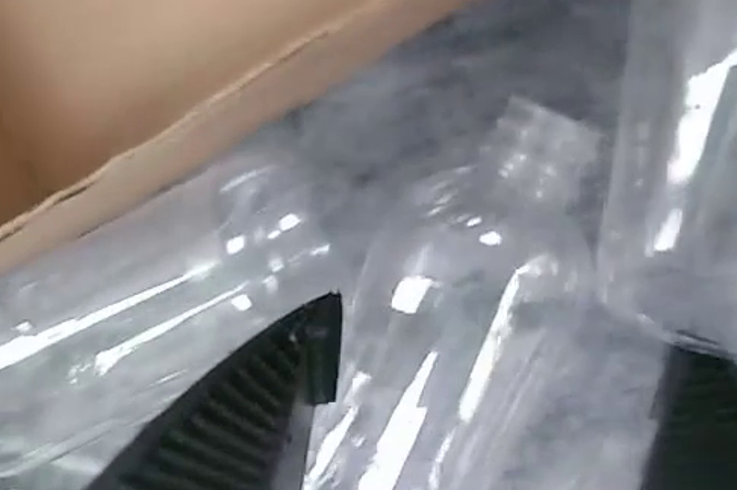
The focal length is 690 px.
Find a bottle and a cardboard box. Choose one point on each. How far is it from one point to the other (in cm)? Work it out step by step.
Bottle: pixel (472, 288), depth ~ 15.9 cm
Cardboard box: pixel (130, 5), depth ~ 17.1 cm
Gap in the image plane ~ 10.8 cm
Depth gap = 17.1 - 15.9 = 1.2 cm
Distance = sqrt(gap in the image plane**2 + depth gap**2) = sqrt(10.8**2 + 1.2**2) = 10.9 cm
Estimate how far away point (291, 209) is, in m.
0.166
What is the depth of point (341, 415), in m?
0.176
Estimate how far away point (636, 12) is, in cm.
13.6
